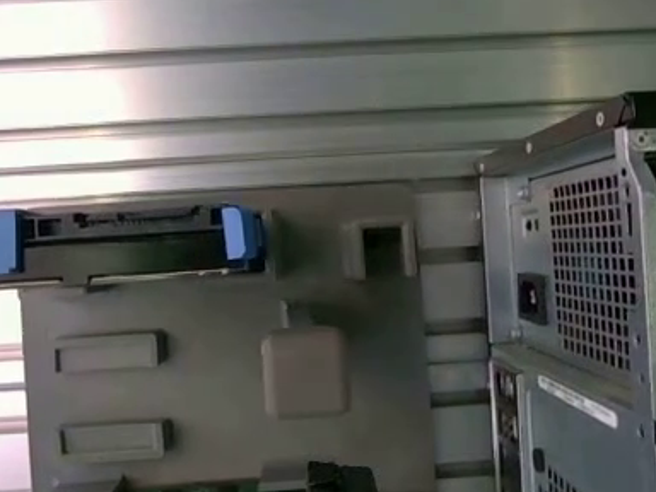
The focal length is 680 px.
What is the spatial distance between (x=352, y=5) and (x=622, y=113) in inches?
8.03

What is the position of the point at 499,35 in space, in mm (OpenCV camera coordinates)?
(97, -120, 383)

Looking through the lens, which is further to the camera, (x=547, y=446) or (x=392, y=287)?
(x=392, y=287)

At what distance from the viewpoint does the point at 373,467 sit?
0.370m

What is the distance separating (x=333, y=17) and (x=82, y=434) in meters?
0.265

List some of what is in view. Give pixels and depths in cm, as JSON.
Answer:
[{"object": "disk", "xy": [79, 240], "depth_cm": 21.7}, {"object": "fixture", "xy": [217, 374], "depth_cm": 36.5}, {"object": "case", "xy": [593, 322], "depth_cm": 27.8}]

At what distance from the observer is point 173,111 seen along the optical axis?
37.1 centimetres

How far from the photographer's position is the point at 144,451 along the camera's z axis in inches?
13.79

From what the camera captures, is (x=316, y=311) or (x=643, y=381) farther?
(x=316, y=311)

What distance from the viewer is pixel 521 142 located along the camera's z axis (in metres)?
0.305

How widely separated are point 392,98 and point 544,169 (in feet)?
0.332

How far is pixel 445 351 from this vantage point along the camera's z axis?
1.248ft

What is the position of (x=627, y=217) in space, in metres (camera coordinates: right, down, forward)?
(0.095, -0.009, 0.218)

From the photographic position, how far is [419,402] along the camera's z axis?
37.4cm

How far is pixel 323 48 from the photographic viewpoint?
377mm

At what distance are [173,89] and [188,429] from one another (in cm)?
18.7

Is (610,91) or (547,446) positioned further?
(610,91)

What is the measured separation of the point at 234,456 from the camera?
0.366 m
